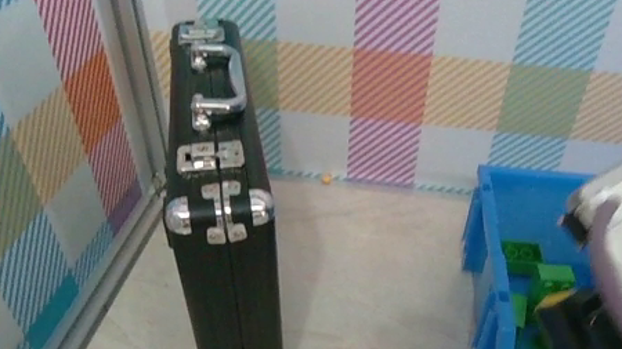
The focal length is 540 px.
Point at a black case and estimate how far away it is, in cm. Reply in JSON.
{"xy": [217, 200], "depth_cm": 31.8}
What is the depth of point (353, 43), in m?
0.602
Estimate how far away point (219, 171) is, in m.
0.339
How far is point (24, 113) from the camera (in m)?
0.476
